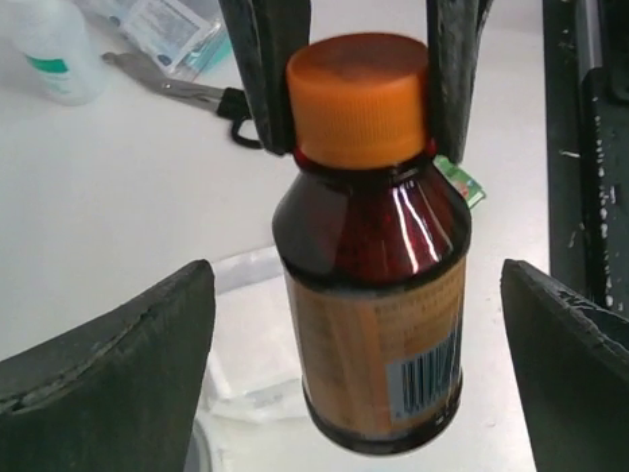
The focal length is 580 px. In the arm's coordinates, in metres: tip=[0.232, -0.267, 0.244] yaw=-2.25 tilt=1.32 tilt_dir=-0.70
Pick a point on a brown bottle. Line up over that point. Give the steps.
Brown bottle: at (371, 219)
Where the gripper would land: (357, 274)
Offset right in the image ~ 0.001 m
Offset up in the image ~ -0.001 m
Image right, in the arm's axes = (cos(yaw), sin(yaw)) = (cos(-2.25), sin(-2.25)) = (-0.628, -0.778)
Image up, in the arm's axes = (-sin(yaw), cos(yaw)) = (0.778, -0.628)
Move = offset right * image right + offset up * image up = 0.001 * (-0.628, -0.778) + (-0.001) * (0.778, -0.628) = (-0.001, 0.000) m
Target = tip + move = (0.232, -0.267) + (-0.001, 0.000) = (0.231, -0.267) m
Distance to move = sqrt((-0.001)**2 + 0.000**2) = 0.001 m
Lined up before the move (within 0.02 m)? 0.001 < 0.02, so yes
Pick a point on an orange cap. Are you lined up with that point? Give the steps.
Orange cap: at (354, 74)
Where the gripper would land: (357, 274)
Offset right in the image ~ -0.004 m
Offset up in the image ~ 0.020 m
Image right, in the arm's axes = (cos(yaw), sin(yaw)) = (cos(-2.25), sin(-2.25)) = (-0.628, -0.778)
Image up, in the arm's axes = (-sin(yaw), cos(yaw)) = (0.778, -0.628)
Move = offset right * image right + offset up * image up = -0.004 * (-0.628, -0.778) + 0.020 * (0.778, -0.628) = (0.018, -0.009) m
Target = tip + move = (0.232, -0.267) + (0.018, -0.009) = (0.250, -0.276) m
Distance to move = sqrt(0.018**2 + (-0.009)**2) = 0.02012 m
Lined up (within 0.02 m)? 0.02012 >= 0.02, so no
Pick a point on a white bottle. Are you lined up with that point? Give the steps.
White bottle: at (49, 37)
Where the gripper would land: (357, 274)
Offset right in the image ~ -0.186 m
Offset up in the image ~ 0.205 m
Image right, in the arm's axes = (cos(yaw), sin(yaw)) = (cos(-2.25), sin(-2.25)) = (-0.628, -0.778)
Image up, in the arm's axes = (-sin(yaw), cos(yaw)) = (0.778, -0.628)
Move = offset right * image right + offset up * image up = -0.186 * (-0.628, -0.778) + 0.205 * (0.778, -0.628) = (0.276, 0.016) m
Target = tip + move = (0.232, -0.267) + (0.276, 0.016) = (0.508, -0.251) m
Distance to move = sqrt(0.276**2 + 0.016**2) = 0.276 m
Lined up (within 0.02 m)? 0.276 >= 0.02, so no
